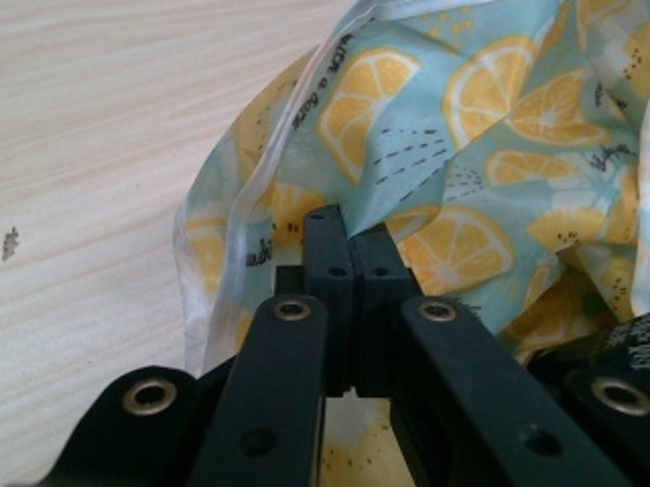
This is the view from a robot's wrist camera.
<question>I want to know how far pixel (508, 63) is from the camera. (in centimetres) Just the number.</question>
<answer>13.9</answer>
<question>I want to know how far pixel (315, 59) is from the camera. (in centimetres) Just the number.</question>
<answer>11.4</answer>
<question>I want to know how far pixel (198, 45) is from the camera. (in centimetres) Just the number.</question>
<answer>26.9</answer>
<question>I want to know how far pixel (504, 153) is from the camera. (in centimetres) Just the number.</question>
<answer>16.3</answer>
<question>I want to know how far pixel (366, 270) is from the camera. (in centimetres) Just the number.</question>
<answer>9.0</answer>
